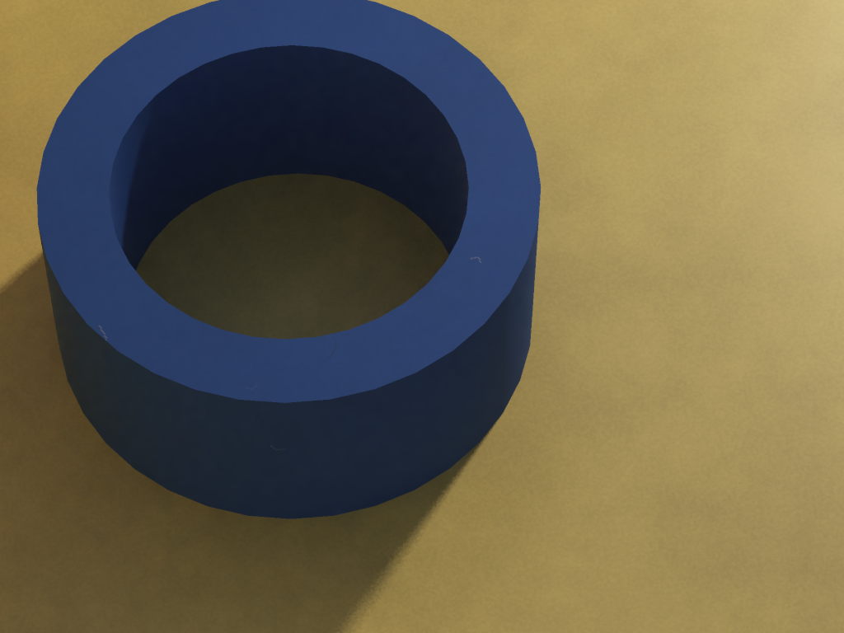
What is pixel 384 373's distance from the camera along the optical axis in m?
0.63

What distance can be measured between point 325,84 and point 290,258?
0.04 m

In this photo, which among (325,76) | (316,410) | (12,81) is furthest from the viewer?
(12,81)

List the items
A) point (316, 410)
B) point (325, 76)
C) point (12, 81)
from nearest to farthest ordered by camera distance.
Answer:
point (316, 410) → point (325, 76) → point (12, 81)

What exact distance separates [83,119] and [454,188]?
8.2cm

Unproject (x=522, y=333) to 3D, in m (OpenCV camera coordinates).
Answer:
(0.022, 0.004, 0.665)

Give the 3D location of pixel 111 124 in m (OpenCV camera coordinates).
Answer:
(-0.066, -0.041, 0.660)

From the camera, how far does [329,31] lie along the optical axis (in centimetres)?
67.4

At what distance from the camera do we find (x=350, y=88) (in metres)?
0.68

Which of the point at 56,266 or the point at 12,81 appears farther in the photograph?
the point at 12,81

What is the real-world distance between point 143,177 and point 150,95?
23 mm

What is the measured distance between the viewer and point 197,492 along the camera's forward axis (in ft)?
2.17

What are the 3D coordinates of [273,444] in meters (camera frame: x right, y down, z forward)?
(-0.031, 0.026, 0.637)

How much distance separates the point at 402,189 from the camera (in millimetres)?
703

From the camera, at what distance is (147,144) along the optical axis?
673mm

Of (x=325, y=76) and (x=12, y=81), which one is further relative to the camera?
(x=12, y=81)

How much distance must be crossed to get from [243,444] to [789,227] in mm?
146

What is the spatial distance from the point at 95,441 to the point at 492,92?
0.12 meters

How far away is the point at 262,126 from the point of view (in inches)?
27.37

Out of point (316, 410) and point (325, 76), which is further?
point (325, 76)

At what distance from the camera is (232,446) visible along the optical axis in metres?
0.64

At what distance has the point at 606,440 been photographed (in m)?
0.67

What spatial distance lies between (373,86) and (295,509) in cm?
9.5
